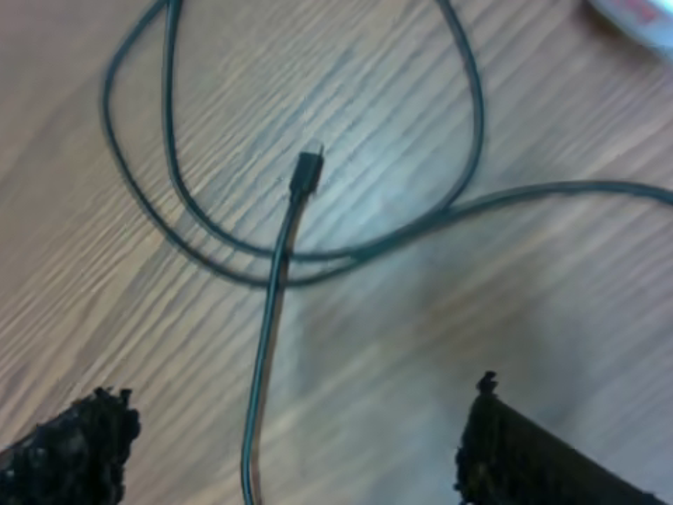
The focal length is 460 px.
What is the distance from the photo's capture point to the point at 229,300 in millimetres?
239

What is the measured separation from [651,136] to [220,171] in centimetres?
20.2

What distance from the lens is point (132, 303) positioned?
9.76 inches

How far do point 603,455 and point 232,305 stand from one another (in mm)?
189

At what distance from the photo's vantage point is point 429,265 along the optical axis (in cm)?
22.4

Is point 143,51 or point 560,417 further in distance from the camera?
point 143,51

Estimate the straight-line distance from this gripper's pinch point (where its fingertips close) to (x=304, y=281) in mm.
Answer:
140

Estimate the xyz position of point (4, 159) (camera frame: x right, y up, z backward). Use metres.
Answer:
(-0.202, 0.057, -0.260)

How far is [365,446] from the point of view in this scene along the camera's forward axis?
23.0cm

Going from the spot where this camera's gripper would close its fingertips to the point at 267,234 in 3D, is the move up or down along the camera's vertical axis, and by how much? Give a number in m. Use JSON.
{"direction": "up", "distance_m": 0.044}

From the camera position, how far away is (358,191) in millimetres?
228

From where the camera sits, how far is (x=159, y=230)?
243mm

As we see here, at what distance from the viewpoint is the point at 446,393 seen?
0.734 feet

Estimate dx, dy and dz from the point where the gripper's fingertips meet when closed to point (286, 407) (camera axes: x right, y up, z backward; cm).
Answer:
(-1.9, -4.6, -14.1)

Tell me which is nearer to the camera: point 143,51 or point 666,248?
point 666,248

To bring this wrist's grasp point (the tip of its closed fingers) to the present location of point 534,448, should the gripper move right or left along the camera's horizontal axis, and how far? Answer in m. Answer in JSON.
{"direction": "right", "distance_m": 0.038}

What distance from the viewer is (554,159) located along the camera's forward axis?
215 millimetres

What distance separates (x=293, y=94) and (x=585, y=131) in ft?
0.453

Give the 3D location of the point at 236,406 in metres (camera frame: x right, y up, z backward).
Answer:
(-0.054, -0.082, -0.239)

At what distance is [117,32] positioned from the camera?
24.7 centimetres

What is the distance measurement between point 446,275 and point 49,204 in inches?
8.96

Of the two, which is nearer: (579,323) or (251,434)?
(579,323)

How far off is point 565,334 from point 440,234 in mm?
72

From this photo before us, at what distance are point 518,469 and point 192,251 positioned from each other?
0.652ft

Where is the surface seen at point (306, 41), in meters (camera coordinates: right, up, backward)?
(-0.016, 0.108, -0.231)
